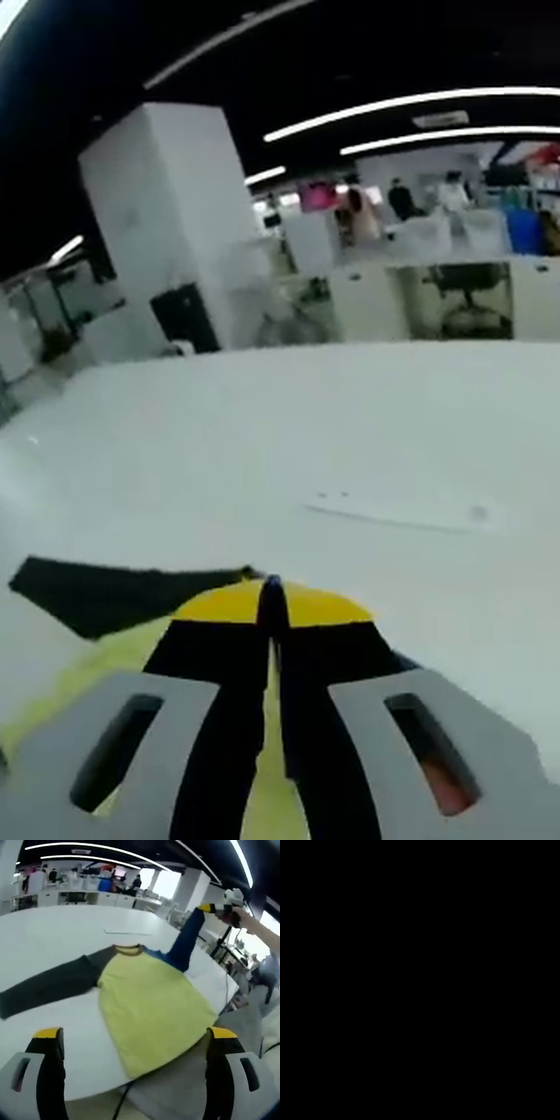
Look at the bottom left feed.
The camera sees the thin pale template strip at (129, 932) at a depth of 0.647 meters.
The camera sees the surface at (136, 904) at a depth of 3.043 meters.
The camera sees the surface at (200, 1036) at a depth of 0.303 meters.
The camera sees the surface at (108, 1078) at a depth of 0.171 meters.
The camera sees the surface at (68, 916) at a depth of 0.603 meters.
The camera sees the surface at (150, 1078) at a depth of 0.193 meters.
